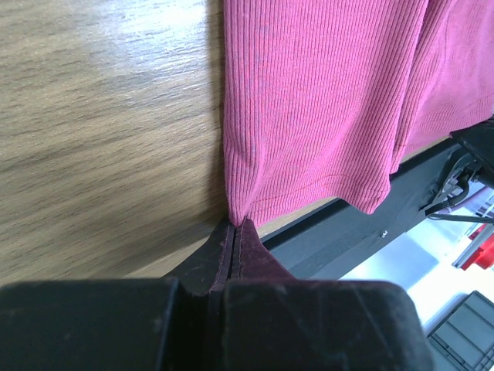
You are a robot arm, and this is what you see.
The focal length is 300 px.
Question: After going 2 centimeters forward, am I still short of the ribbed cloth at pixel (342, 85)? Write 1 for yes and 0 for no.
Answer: 1

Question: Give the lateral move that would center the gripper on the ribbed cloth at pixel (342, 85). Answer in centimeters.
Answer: right by 4.6

